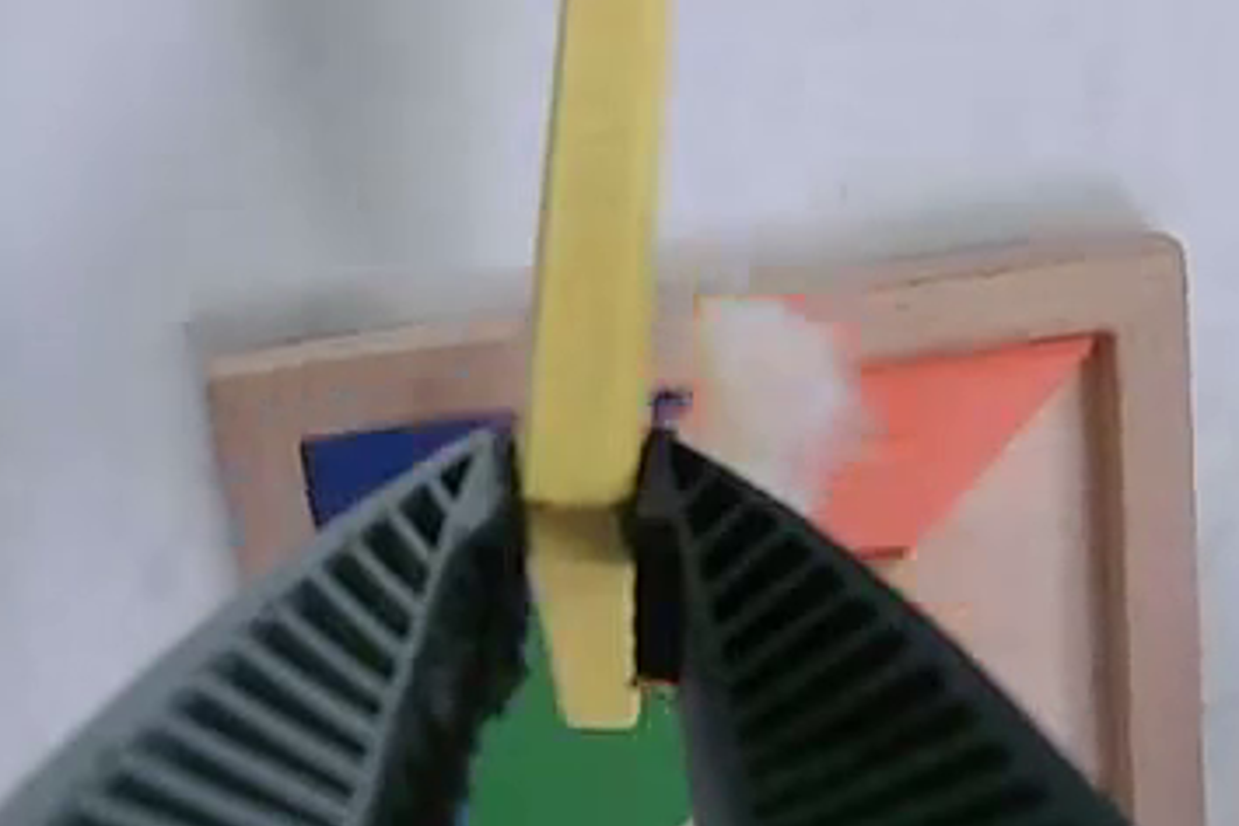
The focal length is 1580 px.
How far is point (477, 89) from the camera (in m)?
0.196
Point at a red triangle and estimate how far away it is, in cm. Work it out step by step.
Pixel: (943, 411)
Opposite edges: (881, 364), (989, 464)
Apparent span = sqrt((989 - 881)^2 + (464 - 364)^2) = 147 px
Real span: about 2.0 cm
Distance = focal length * real span / apparent span = 1580 * 2.0 / 147 = 21.5 cm
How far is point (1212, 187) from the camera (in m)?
0.204
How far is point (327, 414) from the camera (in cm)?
20.0
